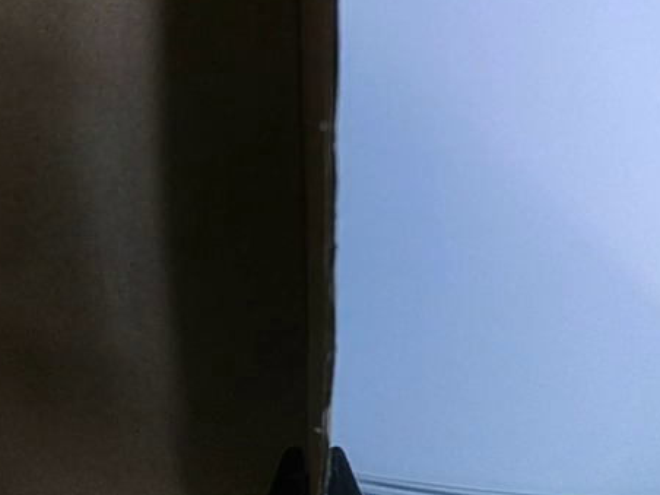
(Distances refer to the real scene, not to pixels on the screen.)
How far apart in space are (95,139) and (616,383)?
2.195 feet

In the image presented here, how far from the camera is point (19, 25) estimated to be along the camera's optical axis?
0.336 ft

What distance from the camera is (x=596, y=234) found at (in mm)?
521

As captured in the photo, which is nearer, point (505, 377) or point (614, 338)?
point (614, 338)

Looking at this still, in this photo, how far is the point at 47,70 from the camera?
10.7 cm

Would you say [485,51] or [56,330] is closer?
[56,330]

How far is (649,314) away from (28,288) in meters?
0.635

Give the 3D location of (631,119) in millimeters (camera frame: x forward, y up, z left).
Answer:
(465, 134, -332)

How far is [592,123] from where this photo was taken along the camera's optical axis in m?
0.482

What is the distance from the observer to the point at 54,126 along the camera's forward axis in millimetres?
111

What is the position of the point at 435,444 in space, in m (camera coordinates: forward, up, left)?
(0.682, -0.289, -0.156)

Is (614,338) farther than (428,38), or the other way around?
(614,338)

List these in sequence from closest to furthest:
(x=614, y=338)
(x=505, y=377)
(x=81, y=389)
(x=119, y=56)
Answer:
(x=119, y=56) < (x=81, y=389) < (x=614, y=338) < (x=505, y=377)

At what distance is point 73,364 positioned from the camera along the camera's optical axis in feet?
0.422

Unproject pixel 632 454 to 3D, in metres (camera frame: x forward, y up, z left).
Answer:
(0.600, -0.311, -0.445)

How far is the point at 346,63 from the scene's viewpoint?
536mm

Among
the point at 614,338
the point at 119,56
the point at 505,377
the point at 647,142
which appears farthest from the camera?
the point at 505,377

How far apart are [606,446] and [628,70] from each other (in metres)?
0.505

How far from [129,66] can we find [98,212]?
0.125 ft

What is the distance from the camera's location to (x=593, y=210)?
51.3 cm

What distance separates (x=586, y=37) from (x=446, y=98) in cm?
17.3

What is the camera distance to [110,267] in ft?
0.401
